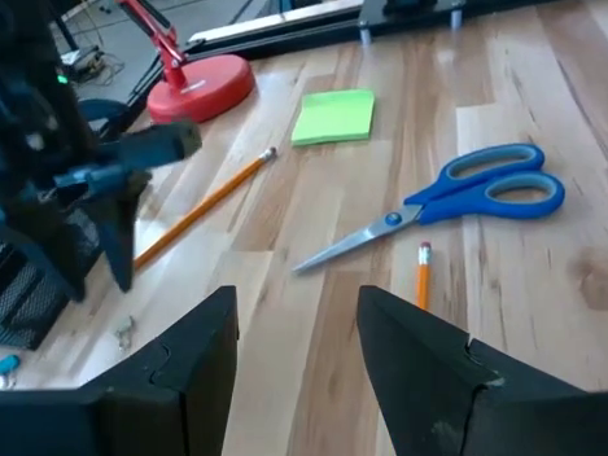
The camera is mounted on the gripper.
### Tell me if pixel (228, 149) is farther away than pixel (489, 106). Answer yes or no.
Yes.

### What is the depth value of pixel (364, 108) in mm?
424mm or so.

### Depth reading at pixel (244, 444) in mm?
219mm or so.

### What distance is pixel (376, 242) from the camera at in mm?
About 302mm.

### Estimate depth: pixel (345, 152). Give it in mm.
It's 392mm away.

